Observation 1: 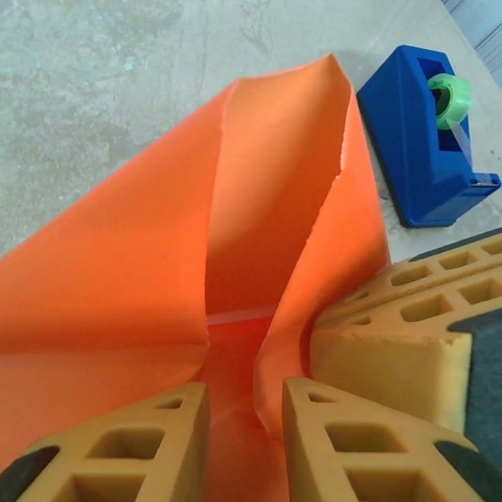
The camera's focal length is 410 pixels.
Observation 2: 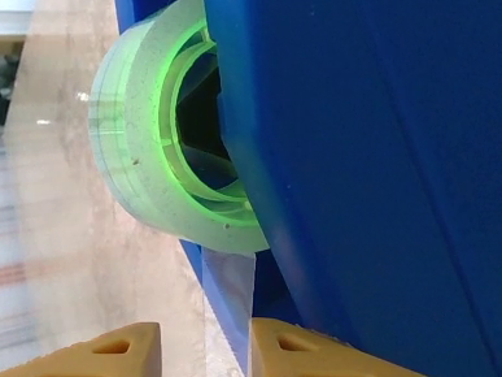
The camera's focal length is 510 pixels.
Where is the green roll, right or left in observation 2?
Left.
